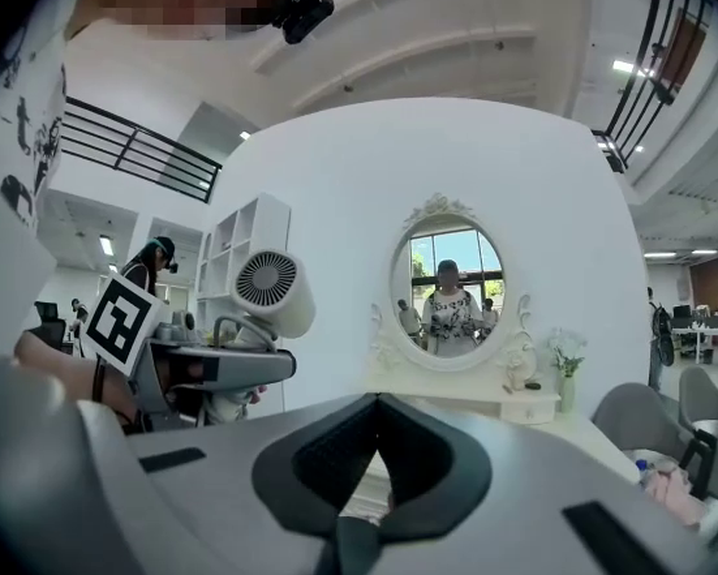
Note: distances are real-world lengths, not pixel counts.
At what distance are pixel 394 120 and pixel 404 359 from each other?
1.377m

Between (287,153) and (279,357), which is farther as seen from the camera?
(287,153)

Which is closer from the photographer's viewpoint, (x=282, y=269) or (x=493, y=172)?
(x=282, y=269)

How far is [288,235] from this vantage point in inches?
51.10

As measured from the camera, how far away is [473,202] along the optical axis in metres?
0.705

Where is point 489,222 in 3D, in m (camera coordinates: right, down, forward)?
(0.508, -0.261, 0.661)

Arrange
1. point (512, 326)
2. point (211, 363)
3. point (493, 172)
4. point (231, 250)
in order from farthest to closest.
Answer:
point (231, 250) > point (493, 172) > point (512, 326) > point (211, 363)

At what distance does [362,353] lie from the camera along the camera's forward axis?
0.863 meters

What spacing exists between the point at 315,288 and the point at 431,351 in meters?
0.676

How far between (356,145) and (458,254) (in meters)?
0.984

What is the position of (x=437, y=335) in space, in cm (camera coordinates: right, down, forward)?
(30.9, 19.2, 73.2)

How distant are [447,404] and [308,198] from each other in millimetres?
1381

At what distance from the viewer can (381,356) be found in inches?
31.60

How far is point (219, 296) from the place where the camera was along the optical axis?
1272 millimetres

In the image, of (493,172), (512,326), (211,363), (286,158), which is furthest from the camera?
(286,158)

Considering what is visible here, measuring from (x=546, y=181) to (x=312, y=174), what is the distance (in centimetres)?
138.6

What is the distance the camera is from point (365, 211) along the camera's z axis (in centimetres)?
98.5

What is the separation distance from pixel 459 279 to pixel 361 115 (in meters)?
1.385

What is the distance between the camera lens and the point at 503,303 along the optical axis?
601mm

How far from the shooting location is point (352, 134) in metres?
1.180

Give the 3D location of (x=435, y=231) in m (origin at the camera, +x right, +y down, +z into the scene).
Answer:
(0.330, -0.245, 0.798)

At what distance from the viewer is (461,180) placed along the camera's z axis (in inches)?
29.30

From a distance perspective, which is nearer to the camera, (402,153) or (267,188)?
(402,153)
